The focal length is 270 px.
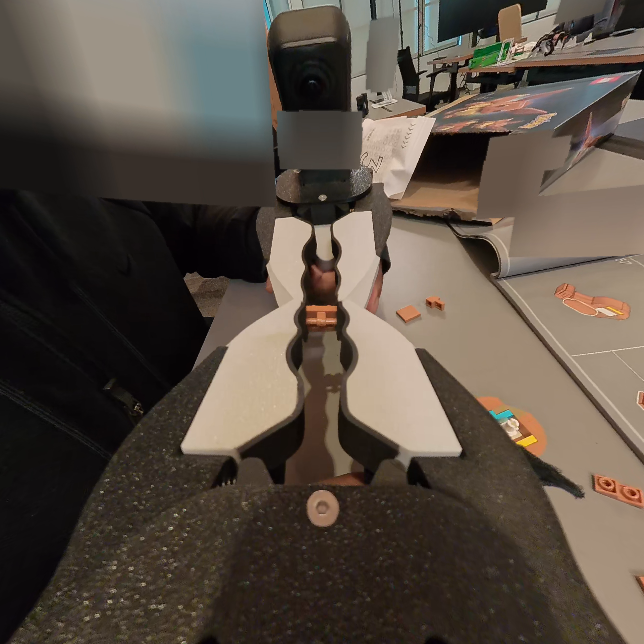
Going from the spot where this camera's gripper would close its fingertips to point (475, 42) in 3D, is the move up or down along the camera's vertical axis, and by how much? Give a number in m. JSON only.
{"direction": "up", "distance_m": 4.101}

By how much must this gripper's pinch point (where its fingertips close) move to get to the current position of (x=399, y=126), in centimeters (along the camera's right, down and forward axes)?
(11.6, -28.3, 26.0)

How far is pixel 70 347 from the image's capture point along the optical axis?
0.561ft

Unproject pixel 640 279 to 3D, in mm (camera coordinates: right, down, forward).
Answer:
(252, -34, 214)

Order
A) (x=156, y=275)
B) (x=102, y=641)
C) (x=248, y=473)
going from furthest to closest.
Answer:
1. (x=156, y=275)
2. (x=248, y=473)
3. (x=102, y=641)

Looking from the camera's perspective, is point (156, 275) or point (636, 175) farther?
point (636, 175)

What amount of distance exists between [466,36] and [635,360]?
6.240 meters

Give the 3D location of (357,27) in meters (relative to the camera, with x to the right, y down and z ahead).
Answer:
(0.581, -4.891, 4.480)

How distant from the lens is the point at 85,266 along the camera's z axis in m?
0.197

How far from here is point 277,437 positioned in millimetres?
68

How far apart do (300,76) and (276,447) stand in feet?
0.619

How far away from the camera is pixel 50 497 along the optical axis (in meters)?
0.145

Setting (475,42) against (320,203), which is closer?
(320,203)

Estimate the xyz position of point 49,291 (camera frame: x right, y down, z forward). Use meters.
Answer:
(-0.173, -0.019, 0.172)

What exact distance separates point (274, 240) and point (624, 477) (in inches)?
9.05

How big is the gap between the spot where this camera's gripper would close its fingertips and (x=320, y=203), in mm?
88

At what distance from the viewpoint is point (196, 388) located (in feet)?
0.257

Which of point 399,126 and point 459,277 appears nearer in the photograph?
point 459,277

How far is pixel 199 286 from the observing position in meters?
2.021

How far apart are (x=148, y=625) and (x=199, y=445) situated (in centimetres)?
3.0

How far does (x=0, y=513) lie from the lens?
0.126 m

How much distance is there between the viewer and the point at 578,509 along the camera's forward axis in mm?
131

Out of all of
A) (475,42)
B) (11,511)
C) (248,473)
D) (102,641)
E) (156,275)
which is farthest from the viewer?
(475,42)

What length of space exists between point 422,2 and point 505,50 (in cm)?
244.9

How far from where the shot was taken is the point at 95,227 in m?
0.214

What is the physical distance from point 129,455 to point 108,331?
178 millimetres

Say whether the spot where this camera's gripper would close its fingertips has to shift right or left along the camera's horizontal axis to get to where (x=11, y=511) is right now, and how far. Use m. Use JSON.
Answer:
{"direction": "left", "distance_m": 0.149}
